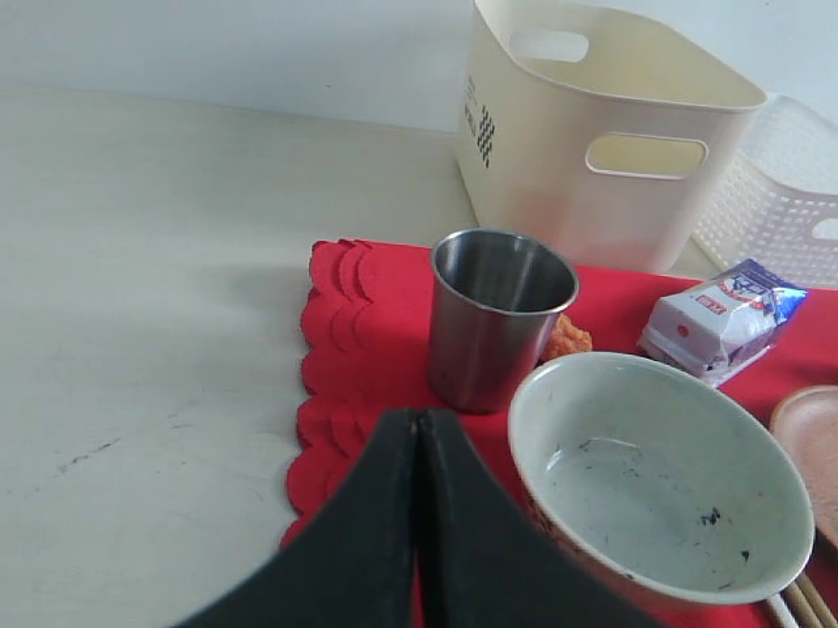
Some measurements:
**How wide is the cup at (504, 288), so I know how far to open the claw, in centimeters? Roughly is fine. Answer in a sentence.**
To fit around the cup at (504, 288), the fingers should spread 6 cm.

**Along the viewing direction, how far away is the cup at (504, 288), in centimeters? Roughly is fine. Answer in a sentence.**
Relative to the camera, the cup at (504, 288) sits at a depth of 36 cm.

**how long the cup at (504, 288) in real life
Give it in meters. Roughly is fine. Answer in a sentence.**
The overall length of the cup at (504, 288) works out to 0.10 m.

